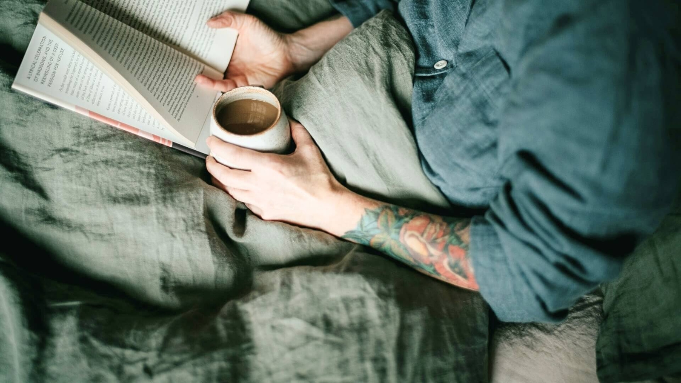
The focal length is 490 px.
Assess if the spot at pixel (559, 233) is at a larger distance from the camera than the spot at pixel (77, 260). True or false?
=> False
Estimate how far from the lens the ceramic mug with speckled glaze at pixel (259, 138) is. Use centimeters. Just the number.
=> 48.1
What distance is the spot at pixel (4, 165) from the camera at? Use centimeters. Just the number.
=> 50.8
